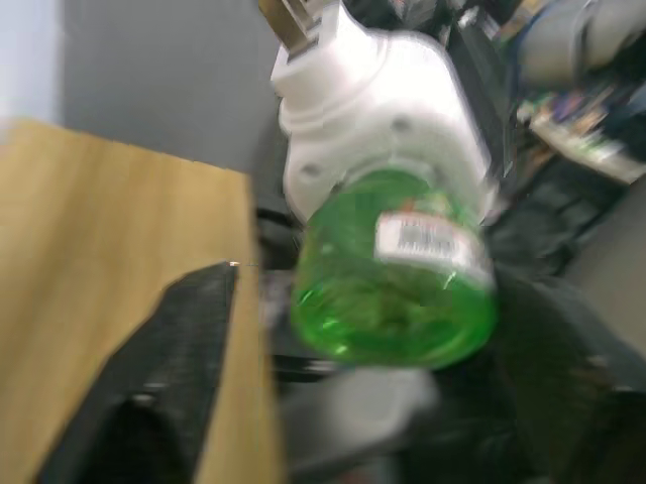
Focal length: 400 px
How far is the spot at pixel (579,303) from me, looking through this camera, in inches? 3 inches
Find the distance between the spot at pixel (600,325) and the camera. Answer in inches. 3 inches
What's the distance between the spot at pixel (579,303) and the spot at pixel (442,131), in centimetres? 5 centimetres
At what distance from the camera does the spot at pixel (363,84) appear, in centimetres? 10 centimetres
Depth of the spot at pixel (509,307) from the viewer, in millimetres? 80 millimetres
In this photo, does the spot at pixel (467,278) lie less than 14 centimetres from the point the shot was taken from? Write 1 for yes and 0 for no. 1
